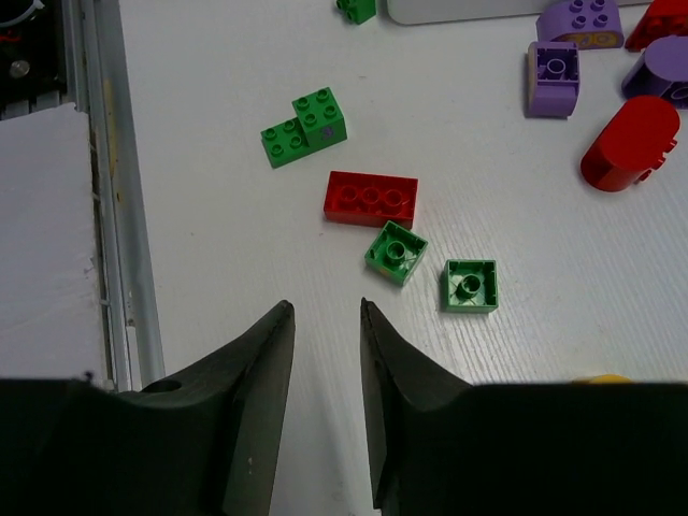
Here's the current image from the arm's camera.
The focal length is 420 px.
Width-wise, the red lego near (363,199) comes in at 4 centimetres.
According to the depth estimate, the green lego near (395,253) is 30 centimetres from the camera.
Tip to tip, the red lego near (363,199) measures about 6 centimetres.
